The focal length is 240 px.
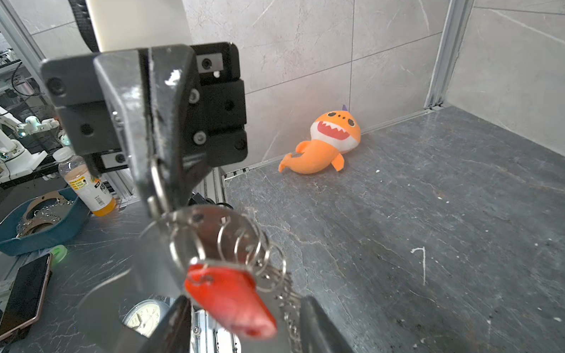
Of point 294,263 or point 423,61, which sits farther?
point 423,61

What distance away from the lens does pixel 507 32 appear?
64.3 centimetres

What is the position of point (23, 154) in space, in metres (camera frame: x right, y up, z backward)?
(-1.094, 0.087, -0.852)

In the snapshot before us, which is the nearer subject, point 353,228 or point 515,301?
point 515,301

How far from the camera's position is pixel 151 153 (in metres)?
0.070

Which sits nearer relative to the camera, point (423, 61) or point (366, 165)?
point (366, 165)

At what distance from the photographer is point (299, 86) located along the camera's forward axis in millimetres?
690

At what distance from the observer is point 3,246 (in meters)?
0.513

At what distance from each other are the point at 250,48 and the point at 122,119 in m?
0.586

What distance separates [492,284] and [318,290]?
25.4 centimetres

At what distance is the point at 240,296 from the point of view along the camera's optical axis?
0.074m

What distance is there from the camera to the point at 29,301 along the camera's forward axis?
0.423 meters

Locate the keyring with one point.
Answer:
(230,300)

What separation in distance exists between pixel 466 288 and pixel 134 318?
0.527 metres

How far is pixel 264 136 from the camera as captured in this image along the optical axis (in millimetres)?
742

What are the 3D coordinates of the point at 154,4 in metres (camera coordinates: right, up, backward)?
(-0.068, 0.086, -0.116)

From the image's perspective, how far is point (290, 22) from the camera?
58.9 cm

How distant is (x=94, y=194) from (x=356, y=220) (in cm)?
66.0
